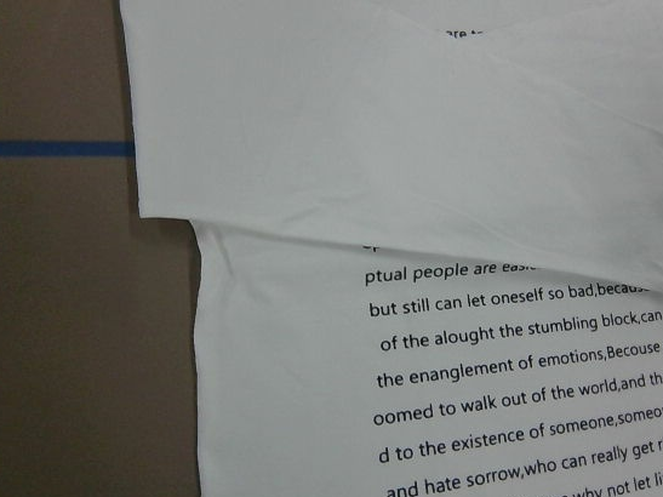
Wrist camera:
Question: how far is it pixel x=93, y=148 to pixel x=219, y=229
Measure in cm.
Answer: Measured point to point, pixel x=93, y=148 and pixel x=219, y=229 are 9.0cm apart.

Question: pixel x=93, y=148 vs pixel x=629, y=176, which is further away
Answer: Of the pair pixel x=93, y=148 and pixel x=629, y=176, the one farther out is pixel x=629, y=176.

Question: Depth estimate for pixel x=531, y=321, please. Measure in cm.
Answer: Pixel x=531, y=321 is at a depth of 39.0cm.

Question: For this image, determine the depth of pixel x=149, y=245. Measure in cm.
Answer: The distance between the lens and pixel x=149, y=245 is 33.8cm.

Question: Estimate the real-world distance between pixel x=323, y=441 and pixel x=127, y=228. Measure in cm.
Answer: Pixel x=323, y=441 and pixel x=127, y=228 sit about 17.3cm from each other.

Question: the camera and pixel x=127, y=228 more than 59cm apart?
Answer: No

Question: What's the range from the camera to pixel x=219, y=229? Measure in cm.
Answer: In this image, the depth of pixel x=219, y=229 is roughly 34.5cm.

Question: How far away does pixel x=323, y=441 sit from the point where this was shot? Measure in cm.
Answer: The distance from the camera to pixel x=323, y=441 is 34.0cm.

